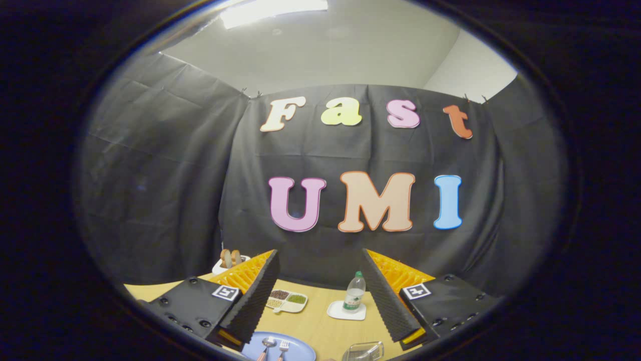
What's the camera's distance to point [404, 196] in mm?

665 mm

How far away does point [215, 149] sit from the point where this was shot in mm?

847 mm

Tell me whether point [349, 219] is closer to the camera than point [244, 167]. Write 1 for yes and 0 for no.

1

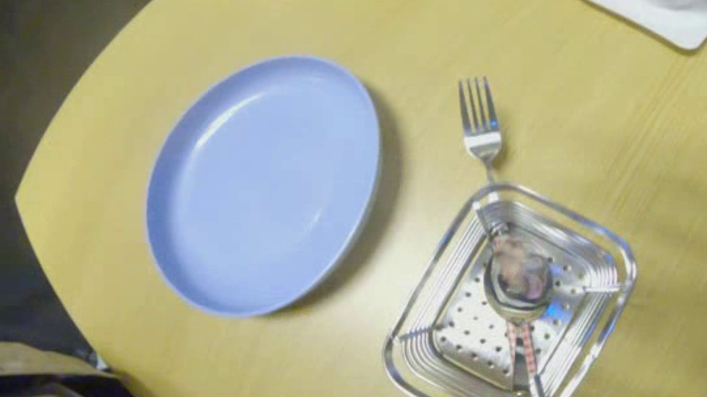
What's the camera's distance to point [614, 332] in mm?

214 mm

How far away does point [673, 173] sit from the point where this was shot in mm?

231 mm

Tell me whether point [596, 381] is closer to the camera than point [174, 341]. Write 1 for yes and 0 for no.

1

